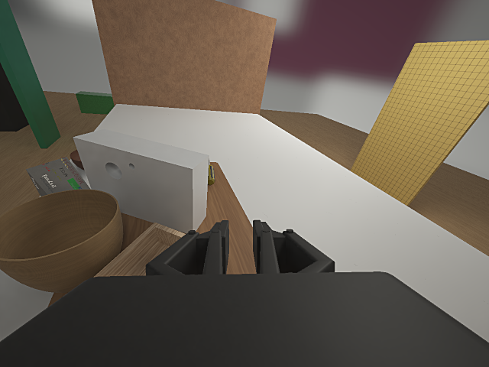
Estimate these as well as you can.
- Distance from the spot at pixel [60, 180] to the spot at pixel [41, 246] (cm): 13 centimetres
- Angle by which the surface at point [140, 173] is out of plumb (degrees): 0 deg
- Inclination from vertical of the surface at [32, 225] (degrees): 6 deg
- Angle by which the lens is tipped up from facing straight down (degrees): 58 deg
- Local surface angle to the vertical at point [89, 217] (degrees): 11 deg
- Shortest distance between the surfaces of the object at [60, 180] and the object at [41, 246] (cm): 9 centimetres
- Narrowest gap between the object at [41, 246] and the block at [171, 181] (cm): 4 centimetres
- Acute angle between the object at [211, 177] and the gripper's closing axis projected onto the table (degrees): 80 deg
